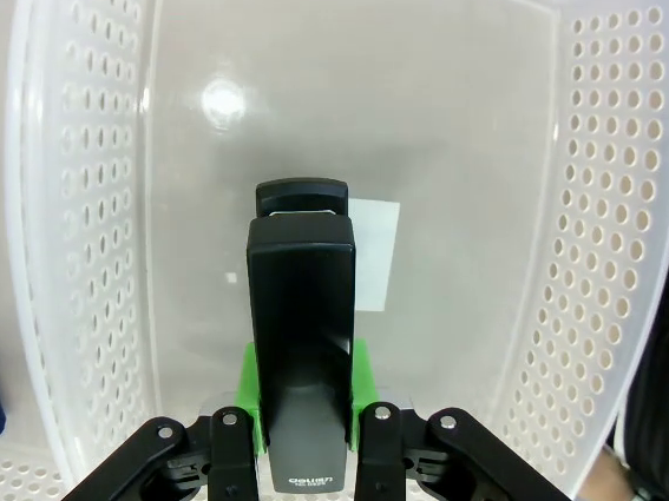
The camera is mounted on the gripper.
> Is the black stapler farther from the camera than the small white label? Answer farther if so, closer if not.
closer
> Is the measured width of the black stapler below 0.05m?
yes
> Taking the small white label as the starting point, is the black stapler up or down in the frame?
down
